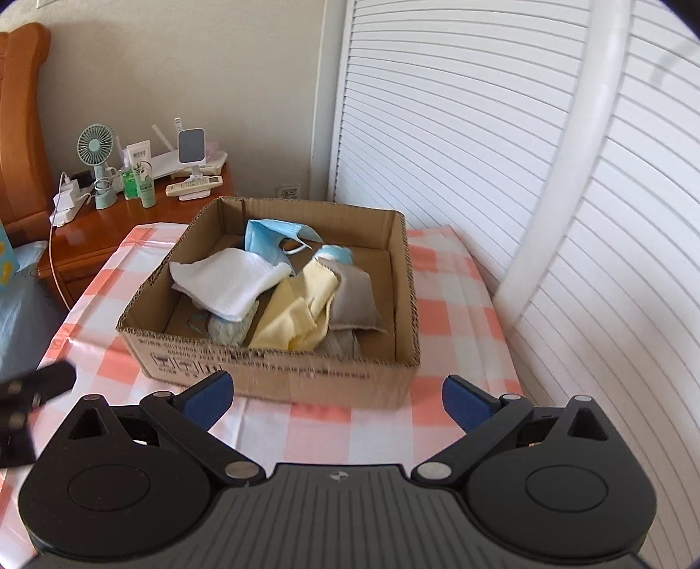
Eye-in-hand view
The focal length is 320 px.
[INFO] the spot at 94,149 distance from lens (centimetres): 54.8
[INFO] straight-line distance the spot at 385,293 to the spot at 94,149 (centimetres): 74.4
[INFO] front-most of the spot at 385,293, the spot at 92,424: spot at 92,424
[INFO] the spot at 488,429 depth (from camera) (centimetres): 6.8
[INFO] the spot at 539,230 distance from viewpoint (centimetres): 32.6
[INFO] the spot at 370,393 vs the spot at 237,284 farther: spot at 237,284
